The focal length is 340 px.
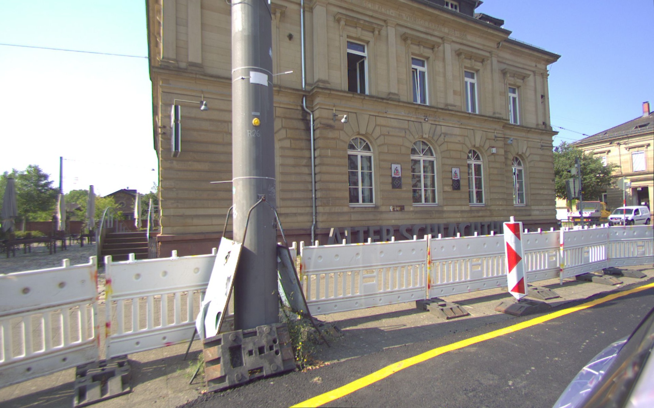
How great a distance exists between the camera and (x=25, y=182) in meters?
35.8

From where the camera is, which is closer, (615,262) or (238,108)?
(238,108)

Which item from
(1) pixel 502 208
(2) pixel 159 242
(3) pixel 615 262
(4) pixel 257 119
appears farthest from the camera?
(1) pixel 502 208

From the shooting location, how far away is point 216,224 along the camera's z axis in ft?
36.5

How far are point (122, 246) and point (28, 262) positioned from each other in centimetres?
540

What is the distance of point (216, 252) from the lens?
10862 millimetres

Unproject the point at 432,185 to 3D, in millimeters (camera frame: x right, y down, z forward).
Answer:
(5097, -657, 15734)

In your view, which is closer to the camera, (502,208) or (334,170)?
(334,170)

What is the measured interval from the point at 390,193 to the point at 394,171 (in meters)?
0.90

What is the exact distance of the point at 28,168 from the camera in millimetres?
36574

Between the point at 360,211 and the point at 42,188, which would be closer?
the point at 360,211

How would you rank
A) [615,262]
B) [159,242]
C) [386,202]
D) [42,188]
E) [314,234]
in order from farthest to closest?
[42,188] → [386,202] → [314,234] → [159,242] → [615,262]

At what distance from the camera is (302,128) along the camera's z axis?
1262 cm

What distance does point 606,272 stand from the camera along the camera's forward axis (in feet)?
22.9

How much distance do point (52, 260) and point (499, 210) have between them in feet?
64.3

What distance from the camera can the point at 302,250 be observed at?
484 inches

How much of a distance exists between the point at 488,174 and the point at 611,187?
34.8m

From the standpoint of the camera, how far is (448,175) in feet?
49.9

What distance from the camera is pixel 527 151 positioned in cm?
1868

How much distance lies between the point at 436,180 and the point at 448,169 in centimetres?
68

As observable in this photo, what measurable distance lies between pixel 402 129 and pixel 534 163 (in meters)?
9.75

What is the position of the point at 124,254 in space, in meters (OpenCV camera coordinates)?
(-5.99, 1.58, 10.20)

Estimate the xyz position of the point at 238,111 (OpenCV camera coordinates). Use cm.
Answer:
(-86, -88, 347)
